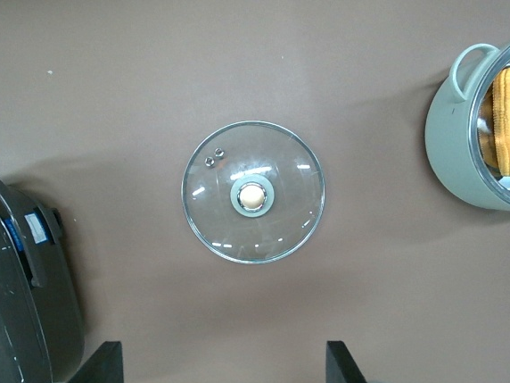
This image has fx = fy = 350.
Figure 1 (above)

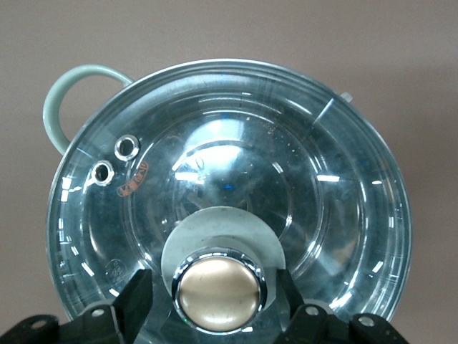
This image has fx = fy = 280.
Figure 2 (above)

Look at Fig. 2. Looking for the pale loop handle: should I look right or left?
left

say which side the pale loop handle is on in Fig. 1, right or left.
right

